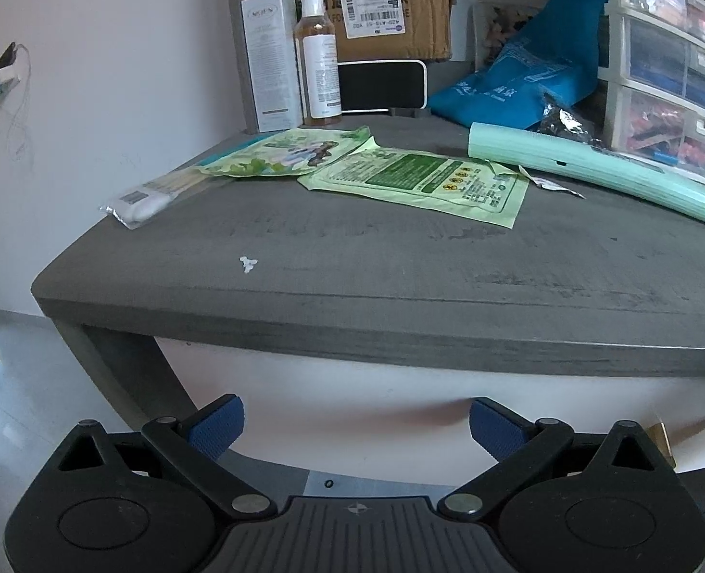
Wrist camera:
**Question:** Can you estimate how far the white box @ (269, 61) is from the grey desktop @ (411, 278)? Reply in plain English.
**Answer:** The distance of the grey desktop @ (411, 278) from the white box @ (269, 61) is about 13.8in.

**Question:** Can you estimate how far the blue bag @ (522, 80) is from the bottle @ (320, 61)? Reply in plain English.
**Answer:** The distance of the bottle @ (320, 61) from the blue bag @ (522, 80) is about 8.8in.

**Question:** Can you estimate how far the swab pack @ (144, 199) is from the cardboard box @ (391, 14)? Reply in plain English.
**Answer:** The distance of the cardboard box @ (391, 14) from the swab pack @ (144, 199) is about 13.3in.

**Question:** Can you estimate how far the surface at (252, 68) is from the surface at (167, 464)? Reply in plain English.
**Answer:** The distance of the surface at (167, 464) from the surface at (252, 68) is about 16.1in.

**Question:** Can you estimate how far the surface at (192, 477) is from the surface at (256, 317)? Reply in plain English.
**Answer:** The distance of the surface at (256, 317) from the surface at (192, 477) is about 2.5in.

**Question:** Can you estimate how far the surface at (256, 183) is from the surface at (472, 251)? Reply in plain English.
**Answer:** The distance of the surface at (472, 251) from the surface at (256, 183) is about 6.1in.

